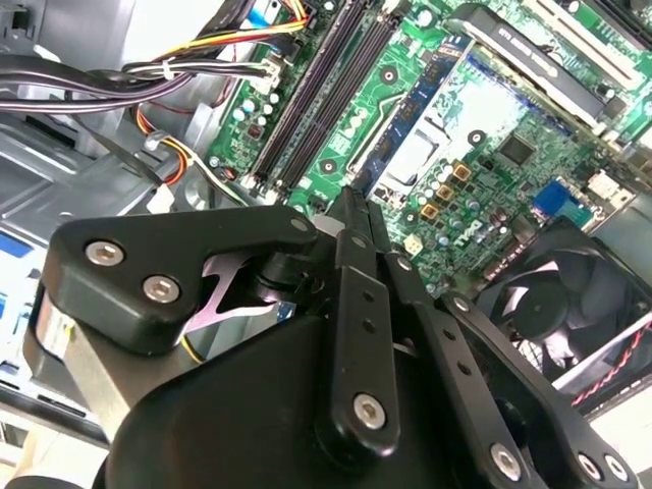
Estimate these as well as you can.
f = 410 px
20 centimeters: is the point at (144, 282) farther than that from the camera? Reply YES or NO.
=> NO
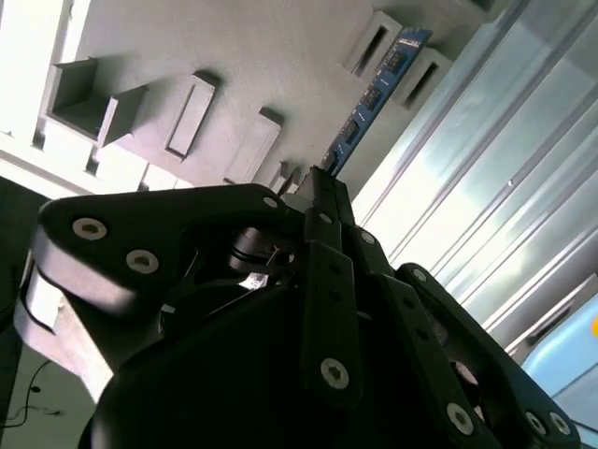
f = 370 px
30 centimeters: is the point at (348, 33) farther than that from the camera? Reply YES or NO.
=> NO
